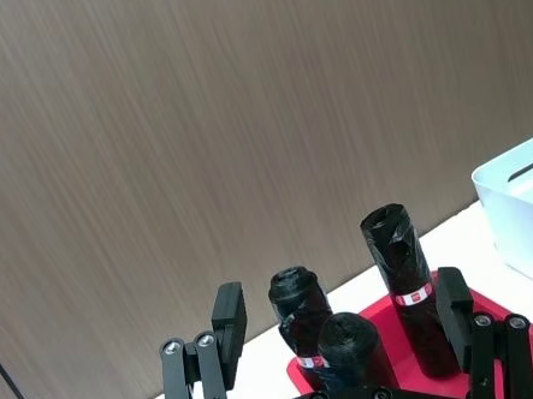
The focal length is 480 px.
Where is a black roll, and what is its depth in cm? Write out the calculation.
Position in the image: (386, 228)
Edges: (379, 208), (447, 375)
Size in the image = sqrt((447 - 379)^2 + (375 - 208)^2) = 180 px
True size: about 16.3 cm
Depth = focal length * true size / size in the image = 480 * 16.3 / 180 = 43.5 cm
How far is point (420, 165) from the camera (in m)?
0.662
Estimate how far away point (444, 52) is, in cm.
65.4
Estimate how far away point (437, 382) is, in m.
0.427
